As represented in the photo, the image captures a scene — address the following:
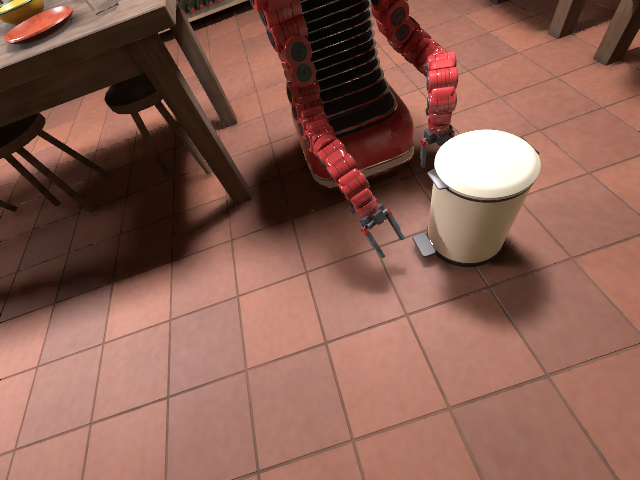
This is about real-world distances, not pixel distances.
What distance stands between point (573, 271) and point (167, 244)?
1539mm

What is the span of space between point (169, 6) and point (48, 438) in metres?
1.396

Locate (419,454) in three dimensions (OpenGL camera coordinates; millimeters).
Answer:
(255, -550, -796)

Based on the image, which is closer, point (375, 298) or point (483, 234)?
point (483, 234)

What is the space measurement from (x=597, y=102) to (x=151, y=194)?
6.913 feet

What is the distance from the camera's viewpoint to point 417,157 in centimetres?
136.1

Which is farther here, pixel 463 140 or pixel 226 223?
pixel 226 223

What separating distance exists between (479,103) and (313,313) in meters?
1.249

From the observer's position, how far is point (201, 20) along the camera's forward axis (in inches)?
114.31

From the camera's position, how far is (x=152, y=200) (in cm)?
159.8

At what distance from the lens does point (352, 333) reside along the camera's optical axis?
3.295ft

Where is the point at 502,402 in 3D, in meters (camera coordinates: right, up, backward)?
(0.481, -0.428, -0.818)

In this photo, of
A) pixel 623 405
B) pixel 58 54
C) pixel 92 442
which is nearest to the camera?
pixel 623 405

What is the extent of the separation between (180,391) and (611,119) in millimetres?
1915

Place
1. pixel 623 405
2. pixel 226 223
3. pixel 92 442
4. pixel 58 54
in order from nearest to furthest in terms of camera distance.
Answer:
pixel 623 405
pixel 58 54
pixel 92 442
pixel 226 223

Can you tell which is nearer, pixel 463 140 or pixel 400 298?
pixel 463 140

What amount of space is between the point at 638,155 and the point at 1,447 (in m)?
2.457

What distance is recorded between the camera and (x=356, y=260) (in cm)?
114.6

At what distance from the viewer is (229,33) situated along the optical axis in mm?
2586

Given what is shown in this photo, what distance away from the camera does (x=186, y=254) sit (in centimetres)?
134.4

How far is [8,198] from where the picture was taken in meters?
1.916

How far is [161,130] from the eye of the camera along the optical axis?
1.963 metres

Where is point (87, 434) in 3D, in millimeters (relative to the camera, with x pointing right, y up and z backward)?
(-756, -633, -1010)
